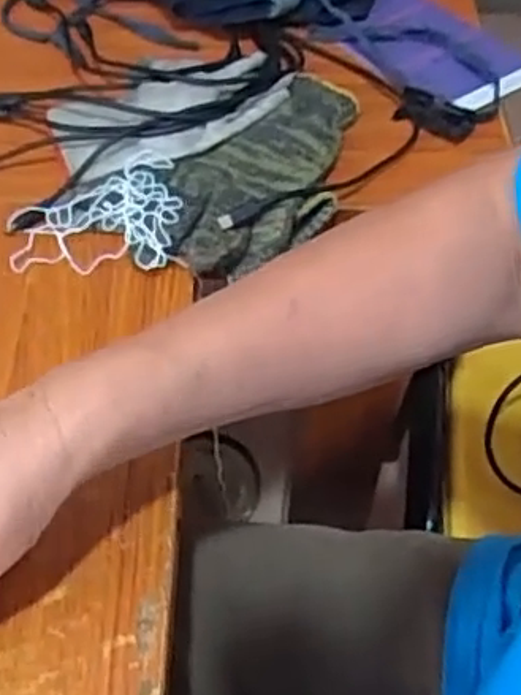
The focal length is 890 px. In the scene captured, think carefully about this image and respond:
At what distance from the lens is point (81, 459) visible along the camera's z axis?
12.56 inches

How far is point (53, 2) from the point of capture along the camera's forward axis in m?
0.68

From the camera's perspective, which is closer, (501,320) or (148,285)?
(501,320)

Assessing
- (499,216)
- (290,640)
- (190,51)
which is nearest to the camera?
(499,216)

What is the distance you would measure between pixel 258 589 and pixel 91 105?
31.6 centimetres

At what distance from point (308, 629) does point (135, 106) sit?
0.33 metres

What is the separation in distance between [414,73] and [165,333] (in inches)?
15.11

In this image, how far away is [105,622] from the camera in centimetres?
37.5

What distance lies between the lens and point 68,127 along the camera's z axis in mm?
561

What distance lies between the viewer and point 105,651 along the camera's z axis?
0.37m

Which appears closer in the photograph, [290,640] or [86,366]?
[86,366]

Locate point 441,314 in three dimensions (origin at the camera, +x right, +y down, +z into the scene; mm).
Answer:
(76, -14, 381)

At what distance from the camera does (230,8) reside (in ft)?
2.14

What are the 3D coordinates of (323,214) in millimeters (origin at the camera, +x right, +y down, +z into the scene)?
(37, -80, 536)

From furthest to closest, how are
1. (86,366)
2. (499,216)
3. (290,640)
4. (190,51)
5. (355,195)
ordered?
(190,51), (355,195), (290,640), (499,216), (86,366)

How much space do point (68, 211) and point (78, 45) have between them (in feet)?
0.65

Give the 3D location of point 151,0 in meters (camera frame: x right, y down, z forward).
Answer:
(-0.083, -0.262, 0.670)

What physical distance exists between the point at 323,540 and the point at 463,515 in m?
0.26

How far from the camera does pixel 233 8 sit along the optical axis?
652mm

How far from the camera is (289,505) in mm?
903

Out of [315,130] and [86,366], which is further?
[315,130]

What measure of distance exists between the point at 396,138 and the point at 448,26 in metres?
0.13

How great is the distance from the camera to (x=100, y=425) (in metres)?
0.32
